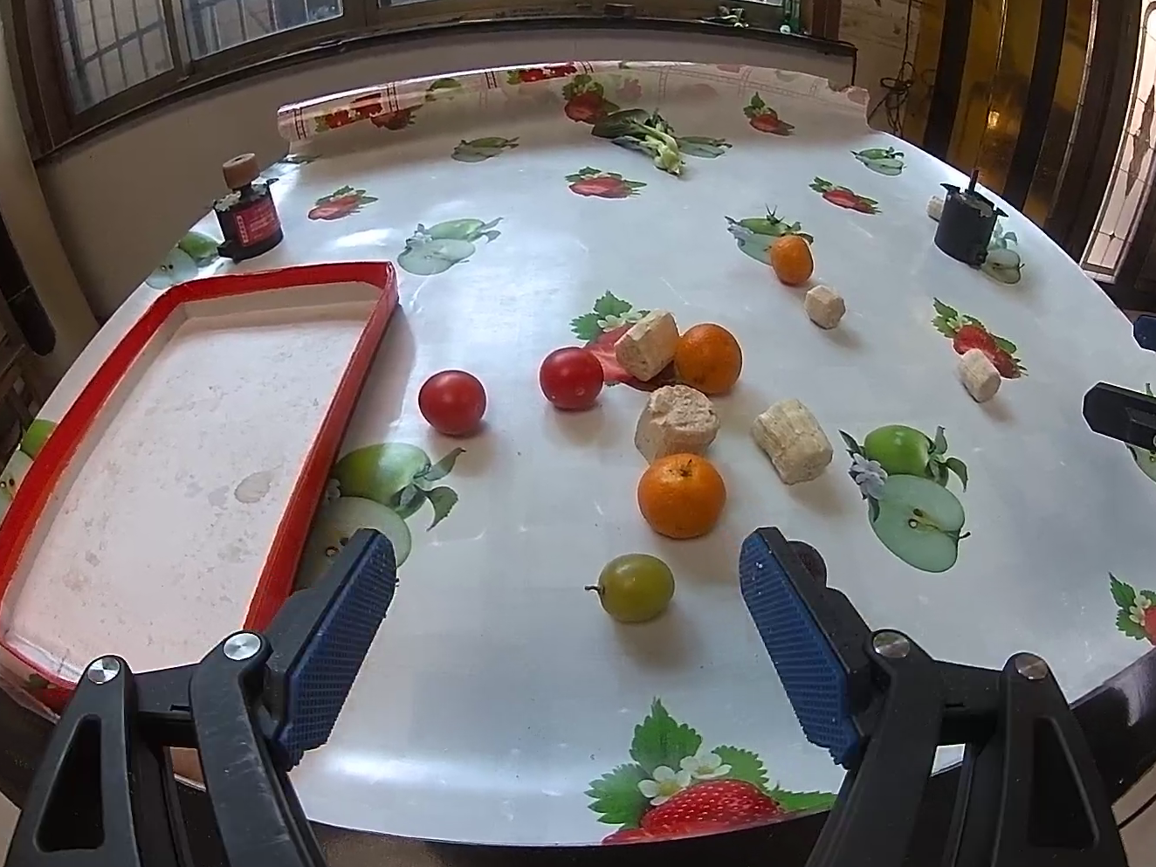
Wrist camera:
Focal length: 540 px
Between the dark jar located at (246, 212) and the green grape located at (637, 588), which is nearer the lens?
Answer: The green grape
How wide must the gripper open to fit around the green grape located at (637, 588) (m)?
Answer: 0.028 m
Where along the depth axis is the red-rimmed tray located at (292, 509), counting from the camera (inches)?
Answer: 7.5 in
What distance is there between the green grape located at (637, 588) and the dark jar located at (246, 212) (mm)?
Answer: 448 mm
